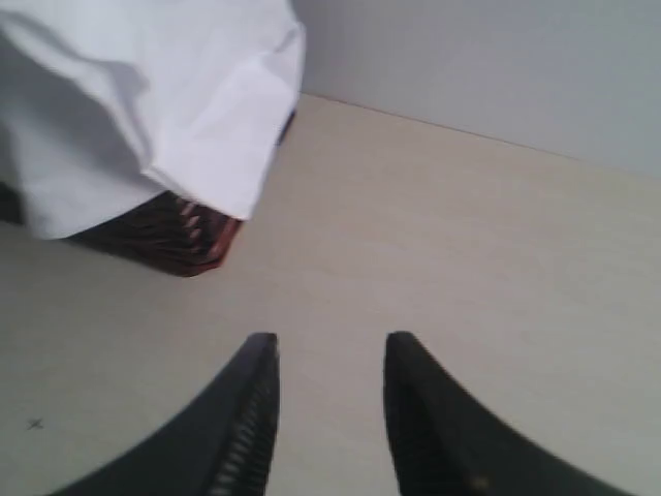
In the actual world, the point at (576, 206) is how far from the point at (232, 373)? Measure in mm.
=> 438mm
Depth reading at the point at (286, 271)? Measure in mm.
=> 408mm
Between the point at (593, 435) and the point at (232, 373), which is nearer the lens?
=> the point at (232, 373)
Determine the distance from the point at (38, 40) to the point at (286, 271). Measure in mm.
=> 263mm
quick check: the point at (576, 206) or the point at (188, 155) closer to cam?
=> the point at (188, 155)
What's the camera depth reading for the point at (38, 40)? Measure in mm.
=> 172mm
